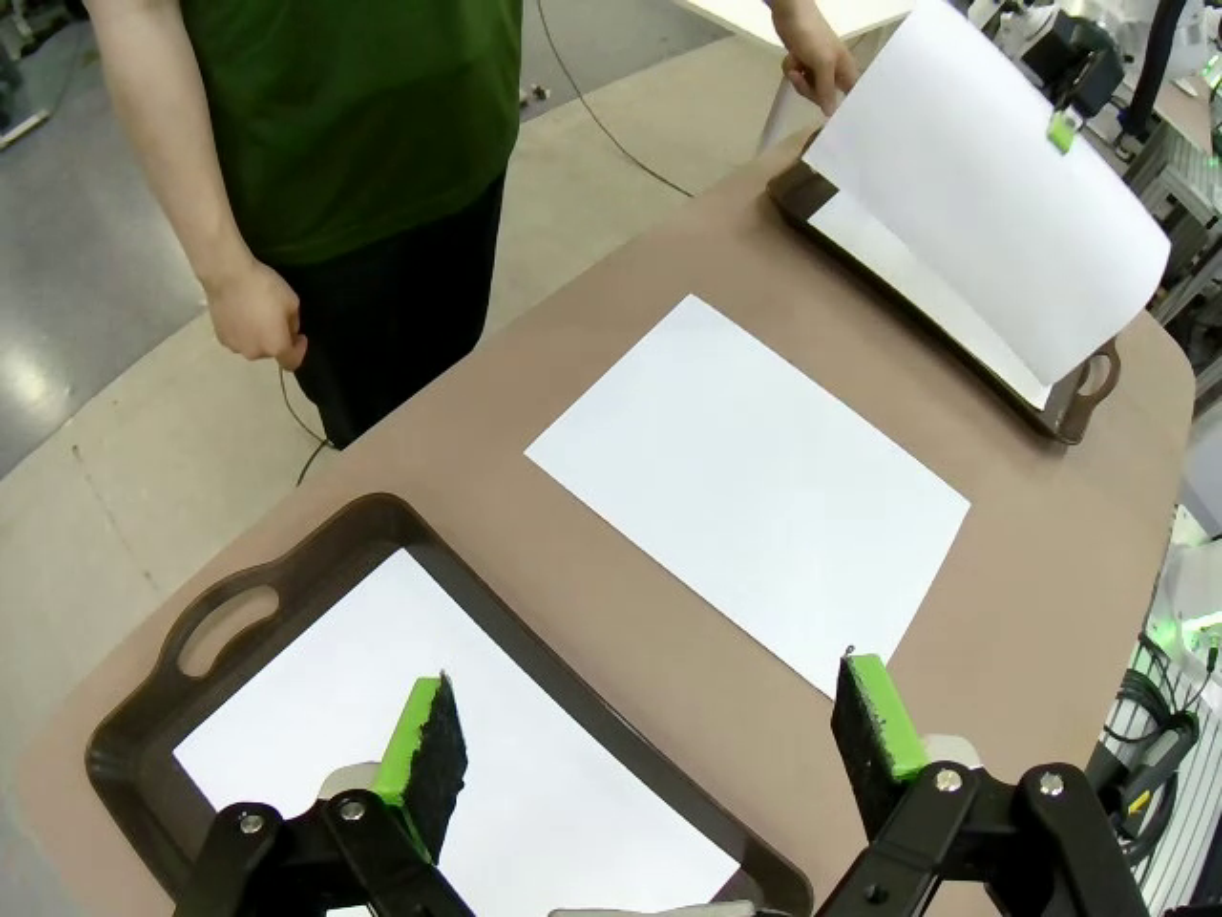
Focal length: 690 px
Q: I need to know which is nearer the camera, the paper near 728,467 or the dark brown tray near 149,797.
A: The dark brown tray is the nearer one.
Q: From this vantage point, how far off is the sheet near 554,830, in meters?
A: I'd say 0.372 m.
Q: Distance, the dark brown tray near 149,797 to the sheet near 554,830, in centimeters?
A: ~26.1 cm
